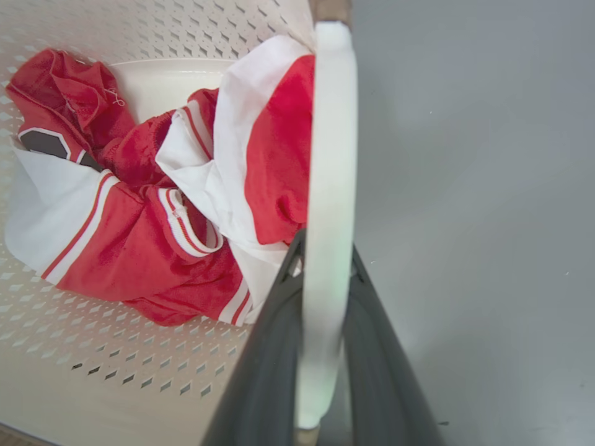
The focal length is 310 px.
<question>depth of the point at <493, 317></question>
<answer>0.312 m</answer>
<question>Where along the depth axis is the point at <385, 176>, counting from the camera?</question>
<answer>0.311 m</answer>
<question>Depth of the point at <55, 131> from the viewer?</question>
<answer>0.232 m</answer>
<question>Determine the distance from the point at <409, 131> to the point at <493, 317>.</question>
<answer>0.216 m</answer>
